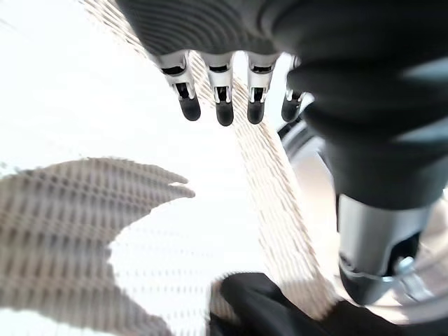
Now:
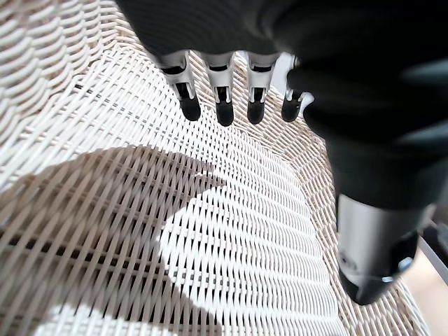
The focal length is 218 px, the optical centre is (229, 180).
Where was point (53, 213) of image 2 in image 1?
out of view
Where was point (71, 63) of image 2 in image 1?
out of view
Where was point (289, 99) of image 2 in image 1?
on the gripper
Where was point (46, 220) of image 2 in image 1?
out of view
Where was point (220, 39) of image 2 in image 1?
on the gripper
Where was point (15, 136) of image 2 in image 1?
out of view
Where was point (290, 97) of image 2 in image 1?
on the gripper
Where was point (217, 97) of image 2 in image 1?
on the gripper
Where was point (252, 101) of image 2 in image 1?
on the gripper
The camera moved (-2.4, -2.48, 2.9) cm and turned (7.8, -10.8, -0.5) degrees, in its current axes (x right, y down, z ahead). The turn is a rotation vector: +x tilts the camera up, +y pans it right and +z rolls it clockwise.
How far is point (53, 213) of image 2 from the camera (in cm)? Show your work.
Match in image 1: out of view, so can't triangulate
Depth: about 11.2 cm
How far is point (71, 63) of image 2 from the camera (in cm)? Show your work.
Match in image 1: out of view, so can't triangulate
Depth: about 15.6 cm
